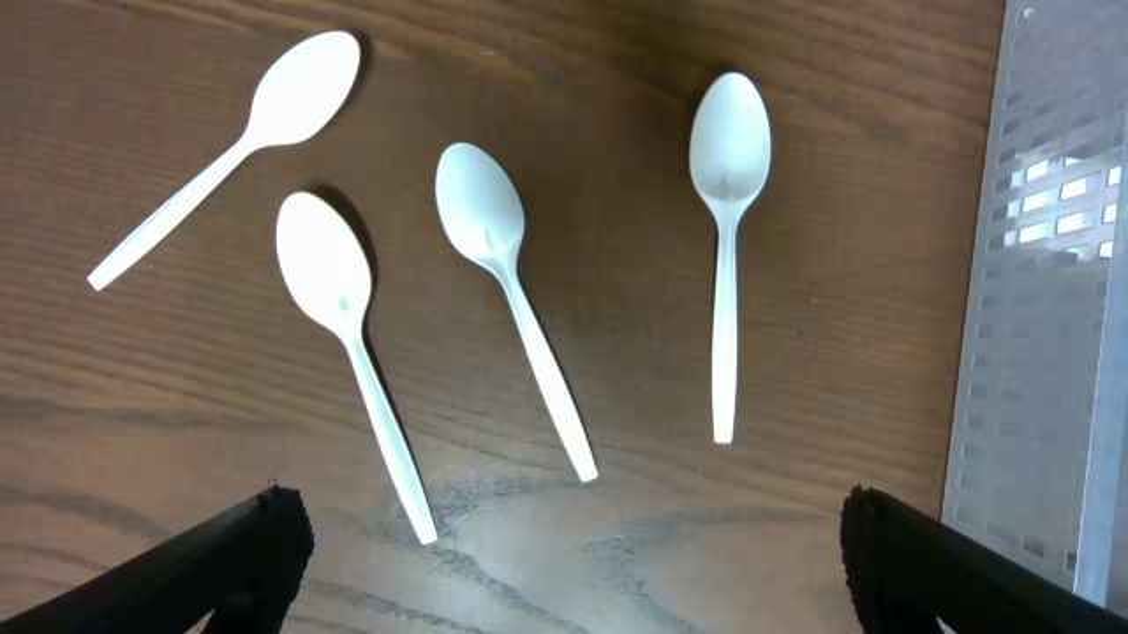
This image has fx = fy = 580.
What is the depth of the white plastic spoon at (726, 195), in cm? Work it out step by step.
Actual size ≈ 14.5 cm
Edges: (712, 389), (736, 73)
Size in pixels = √((736 − 712)² + (389 − 73)²) = 317 px
Distance = focal length × actual size / size in pixels = 580 × 14.5 / 317 = 26.5 cm
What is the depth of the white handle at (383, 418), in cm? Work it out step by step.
Actual size ≈ 9.9 cm
Edges: (354, 340), (429, 541)
Size in pixels = √((429 − 354)² + (541 − 340)²) = 215 px
Distance = focal length × actual size / size in pixels = 580 × 9.9 / 215 = 26.7 cm
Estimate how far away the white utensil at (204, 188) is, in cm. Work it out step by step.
Actual size ≈ 16.1 cm
Edges: (112, 281), (354, 39)
Size in pixels = √((354 − 112)² + (281 − 39)²) = 342 px
Distance = focal length × actual size / size in pixels = 580 × 16.1 / 342 = 27.3 cm
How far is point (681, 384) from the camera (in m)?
0.27
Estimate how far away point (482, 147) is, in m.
0.27
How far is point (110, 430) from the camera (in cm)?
26.4
